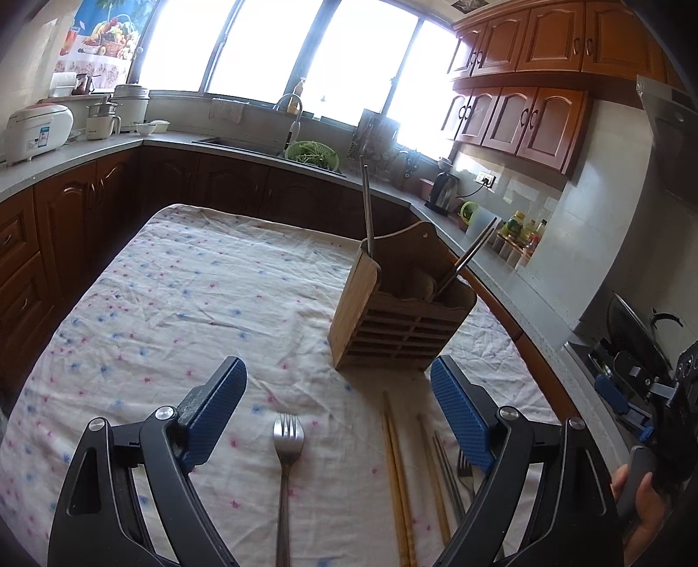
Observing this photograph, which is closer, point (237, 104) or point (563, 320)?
point (563, 320)

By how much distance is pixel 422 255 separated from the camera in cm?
31.9

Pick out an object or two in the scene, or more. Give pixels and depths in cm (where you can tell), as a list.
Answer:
- stove [582,353]
- tablecloth [175,297]: 31.2 cm
- wooden utensil holder [399,325]: 29.2 cm
- green colander [312,153]: 137.0 cm
- fork [286,441]: 20.5 cm
- kettle [443,192]: 132.3 cm

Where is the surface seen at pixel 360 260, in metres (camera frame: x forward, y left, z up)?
(0.295, -0.027, 0.029)

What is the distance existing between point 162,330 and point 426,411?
1.086ft

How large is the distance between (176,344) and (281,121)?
5.350 ft

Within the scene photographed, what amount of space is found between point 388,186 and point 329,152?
0.404m

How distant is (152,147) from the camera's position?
95.7cm

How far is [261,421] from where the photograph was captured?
8.80 inches

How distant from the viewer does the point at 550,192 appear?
95.7cm

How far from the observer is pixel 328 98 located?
5.064ft

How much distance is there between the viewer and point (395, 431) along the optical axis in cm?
26.0

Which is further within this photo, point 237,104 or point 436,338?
point 237,104

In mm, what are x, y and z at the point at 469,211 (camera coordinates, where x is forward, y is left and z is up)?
(1062, -596, 332)

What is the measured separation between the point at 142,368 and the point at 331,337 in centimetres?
23.2

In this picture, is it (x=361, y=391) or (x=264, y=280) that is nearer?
(x=361, y=391)

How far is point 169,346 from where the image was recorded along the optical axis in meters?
0.250

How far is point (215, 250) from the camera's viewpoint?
43.7 cm
